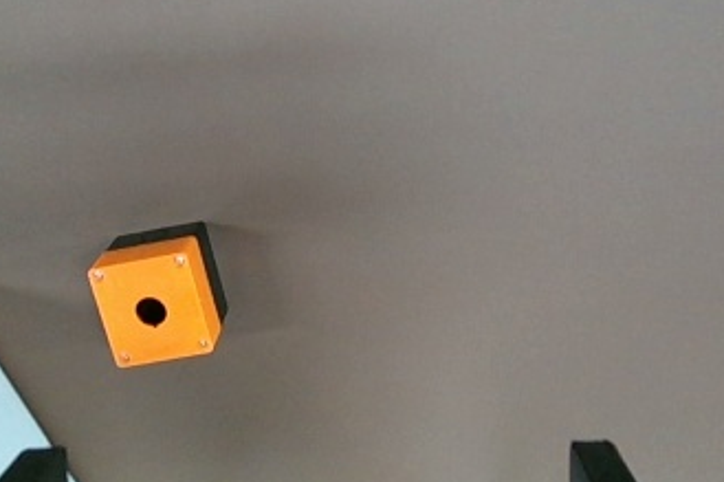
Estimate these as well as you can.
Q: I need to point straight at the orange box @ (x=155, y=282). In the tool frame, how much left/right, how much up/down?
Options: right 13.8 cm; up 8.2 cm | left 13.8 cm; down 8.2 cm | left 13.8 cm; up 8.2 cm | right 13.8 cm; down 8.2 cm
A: left 13.8 cm; down 8.2 cm
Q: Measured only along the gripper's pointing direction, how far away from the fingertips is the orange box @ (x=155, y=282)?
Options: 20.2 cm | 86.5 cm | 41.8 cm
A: 41.8 cm
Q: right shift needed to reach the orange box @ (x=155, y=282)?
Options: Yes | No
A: No
